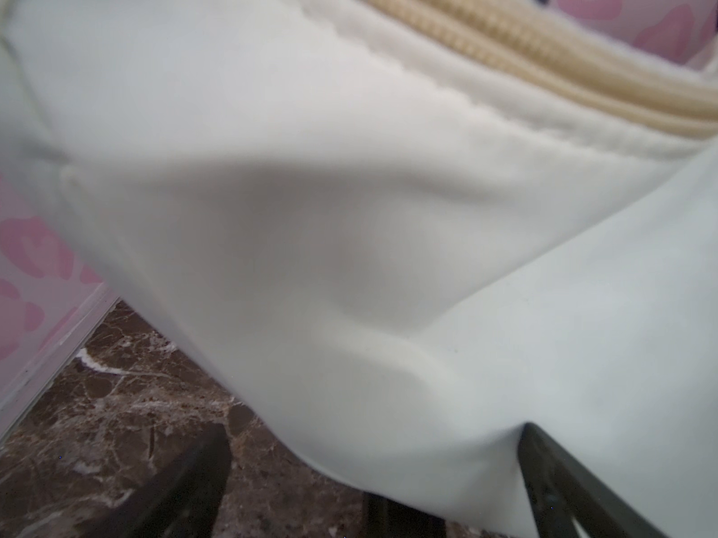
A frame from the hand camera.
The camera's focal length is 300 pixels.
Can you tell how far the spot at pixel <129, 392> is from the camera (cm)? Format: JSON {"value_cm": 20.2}
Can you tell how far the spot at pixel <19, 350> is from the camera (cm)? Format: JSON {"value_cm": 26.1}
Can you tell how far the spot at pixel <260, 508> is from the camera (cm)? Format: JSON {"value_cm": 15.7}
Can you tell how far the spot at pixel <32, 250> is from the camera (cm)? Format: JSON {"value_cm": 26.5}
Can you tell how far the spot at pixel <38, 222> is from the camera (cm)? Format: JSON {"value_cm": 26.7}
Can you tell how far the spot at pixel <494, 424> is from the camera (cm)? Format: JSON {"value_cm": 8.9}
